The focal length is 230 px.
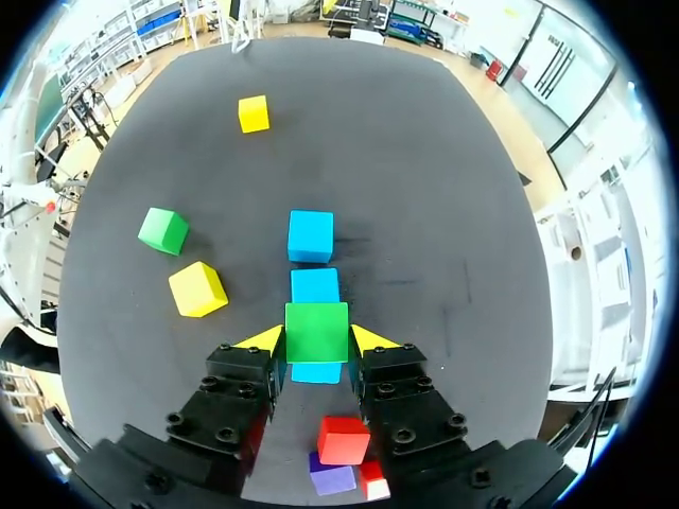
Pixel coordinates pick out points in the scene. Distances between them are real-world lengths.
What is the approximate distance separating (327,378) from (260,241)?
11.6 cm

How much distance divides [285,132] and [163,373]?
0.881 feet

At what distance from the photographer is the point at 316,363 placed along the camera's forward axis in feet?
0.315

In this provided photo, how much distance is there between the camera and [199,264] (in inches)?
5.41

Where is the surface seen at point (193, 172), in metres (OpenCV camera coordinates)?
(-0.136, -0.078, 0.196)

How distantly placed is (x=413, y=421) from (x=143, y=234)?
206 mm

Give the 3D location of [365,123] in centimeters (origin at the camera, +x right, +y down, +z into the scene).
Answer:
(4.9, -14.7, 23.6)

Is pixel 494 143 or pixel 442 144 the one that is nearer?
pixel 442 144

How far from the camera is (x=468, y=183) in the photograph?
223 millimetres

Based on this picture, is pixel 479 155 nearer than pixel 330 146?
No

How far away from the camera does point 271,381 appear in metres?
0.071

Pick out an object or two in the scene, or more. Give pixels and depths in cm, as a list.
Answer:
- green cube (316,323): 10.3 cm

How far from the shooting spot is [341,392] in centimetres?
14.4

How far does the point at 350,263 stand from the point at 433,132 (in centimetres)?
22.0

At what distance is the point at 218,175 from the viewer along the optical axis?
0.196 meters

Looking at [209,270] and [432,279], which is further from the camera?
[432,279]

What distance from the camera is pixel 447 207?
207mm

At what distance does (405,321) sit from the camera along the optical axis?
0.167m
